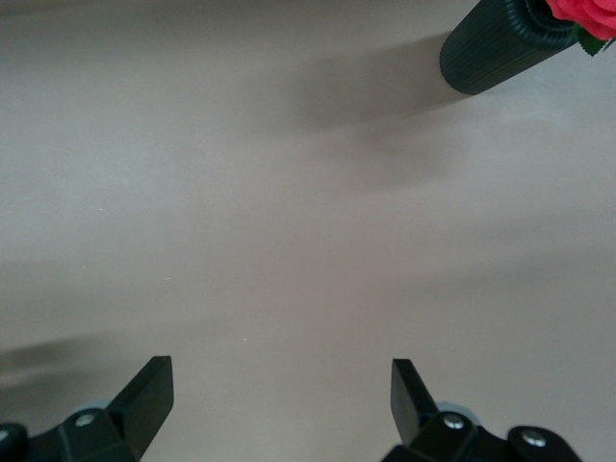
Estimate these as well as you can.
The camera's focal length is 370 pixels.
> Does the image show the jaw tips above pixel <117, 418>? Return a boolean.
true
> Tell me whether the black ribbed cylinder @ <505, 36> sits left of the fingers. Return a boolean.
false
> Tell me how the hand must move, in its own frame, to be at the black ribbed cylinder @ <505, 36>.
right: 8.3 inches, up: 9.1 inches and forward: 9.2 inches
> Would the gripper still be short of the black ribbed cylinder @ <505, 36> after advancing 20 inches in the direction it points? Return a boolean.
false
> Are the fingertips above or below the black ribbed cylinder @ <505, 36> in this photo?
below
